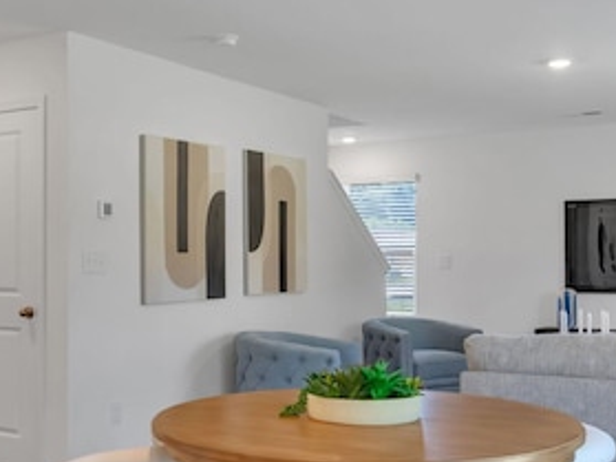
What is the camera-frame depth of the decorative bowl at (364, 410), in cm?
232.2
